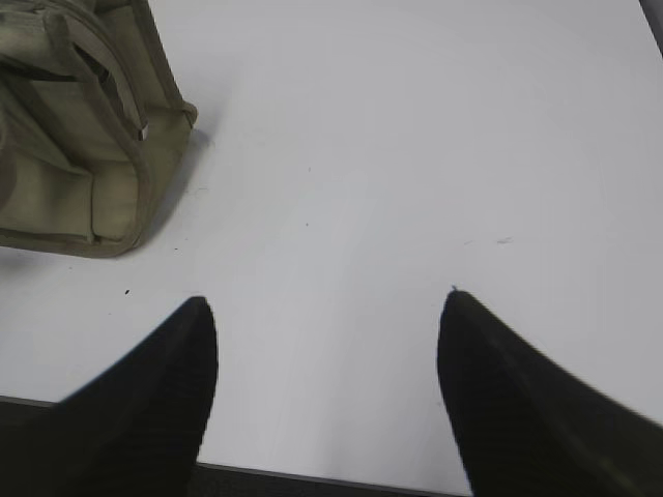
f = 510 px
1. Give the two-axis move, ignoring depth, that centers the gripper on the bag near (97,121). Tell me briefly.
Adjust 13.9 centimeters left and 0.3 centimeters up.
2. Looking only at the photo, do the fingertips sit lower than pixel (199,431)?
No.
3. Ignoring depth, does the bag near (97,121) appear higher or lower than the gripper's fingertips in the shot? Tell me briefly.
In the shot, the bag near (97,121) appears higher than the gripper's fingertips.
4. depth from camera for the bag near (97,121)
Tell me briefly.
The bag near (97,121) sits about 31.7 centimeters away.
